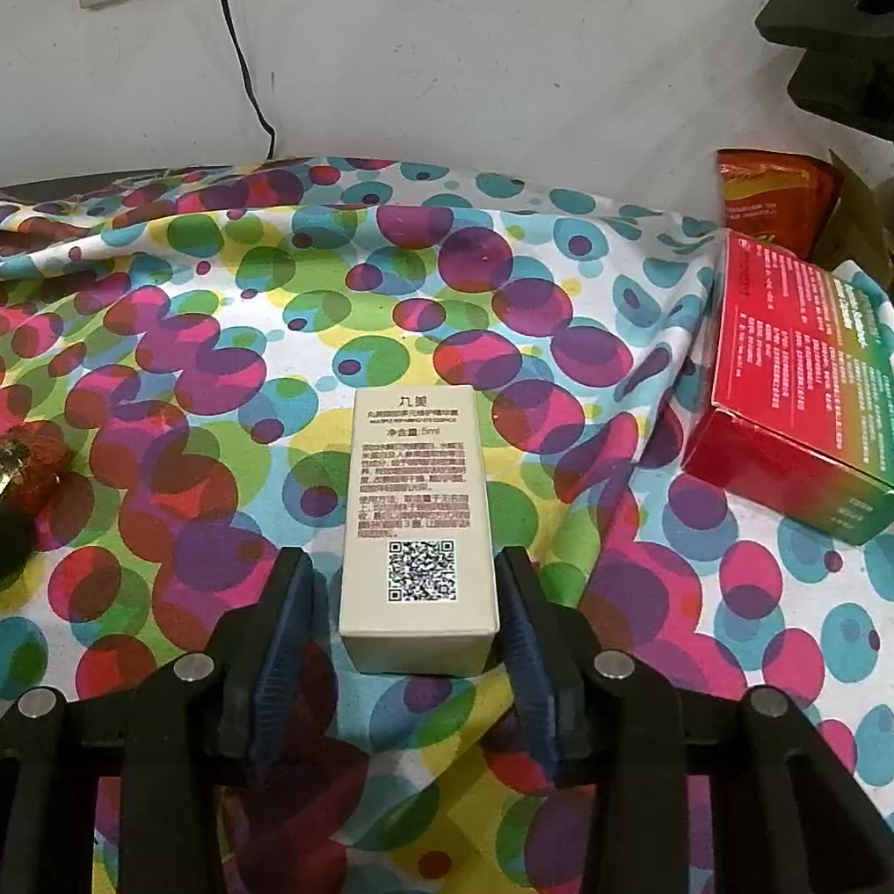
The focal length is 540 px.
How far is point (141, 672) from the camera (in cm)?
10.9
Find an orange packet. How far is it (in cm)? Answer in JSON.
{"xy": [770, 190], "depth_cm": 21.5}
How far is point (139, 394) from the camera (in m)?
0.167
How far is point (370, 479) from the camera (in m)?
0.110
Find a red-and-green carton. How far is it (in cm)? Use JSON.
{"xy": [797, 392], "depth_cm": 12.7}
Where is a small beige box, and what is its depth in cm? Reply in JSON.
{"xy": [416, 488], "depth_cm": 10.9}
